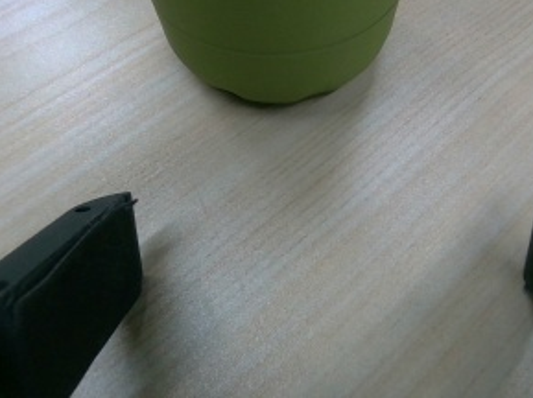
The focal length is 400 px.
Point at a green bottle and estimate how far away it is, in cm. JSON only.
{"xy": [277, 21], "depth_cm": 8.9}
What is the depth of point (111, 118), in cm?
11.8
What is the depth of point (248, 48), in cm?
9.7
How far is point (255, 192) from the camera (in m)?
0.107
